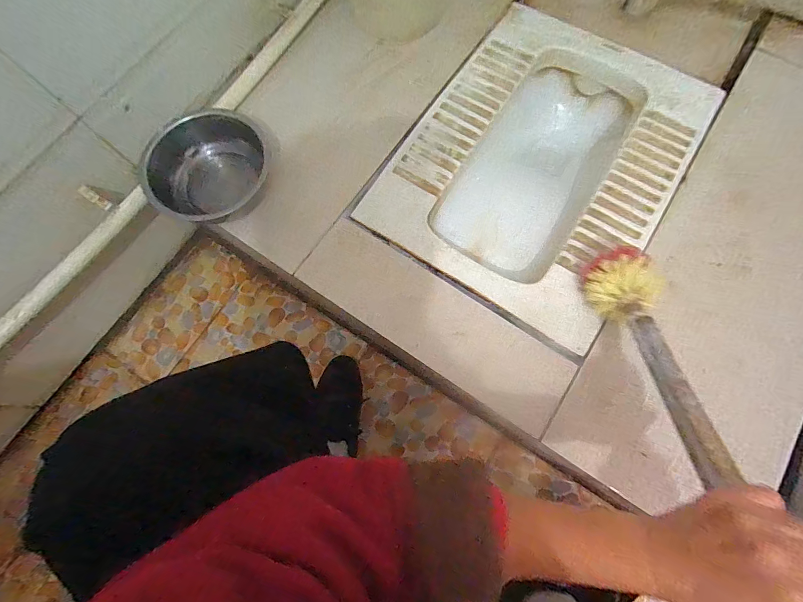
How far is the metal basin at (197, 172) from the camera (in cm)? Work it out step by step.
Opposite edges: (139, 164), (270, 164)
Real size ≈ 20.5 cm
Size in the image = 270 - 139 = 131 px
Focal length ≈ 360 px
Depth = focal length · real size / size in the image = 360 · 20.5 / 131 = 56.3 cm
